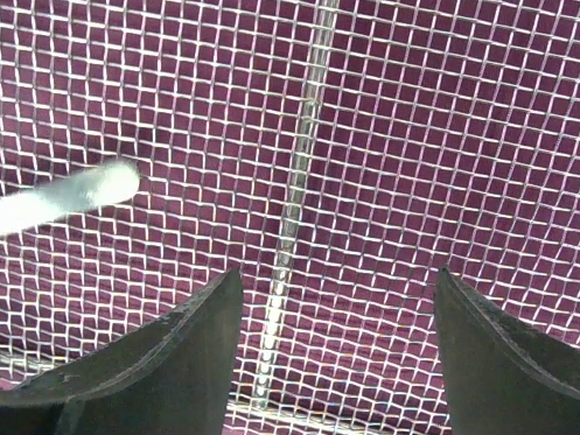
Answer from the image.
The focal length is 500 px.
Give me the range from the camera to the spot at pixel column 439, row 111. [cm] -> Close to 14.9 cm.
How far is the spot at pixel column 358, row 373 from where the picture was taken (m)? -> I'd say 0.170 m.
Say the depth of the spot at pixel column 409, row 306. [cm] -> Somewhere near 16.3 cm.
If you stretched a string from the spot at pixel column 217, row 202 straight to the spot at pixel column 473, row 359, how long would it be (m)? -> Around 0.095 m.
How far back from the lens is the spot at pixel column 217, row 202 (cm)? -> It's 16.6 cm away.
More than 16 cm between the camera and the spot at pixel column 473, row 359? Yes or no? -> no
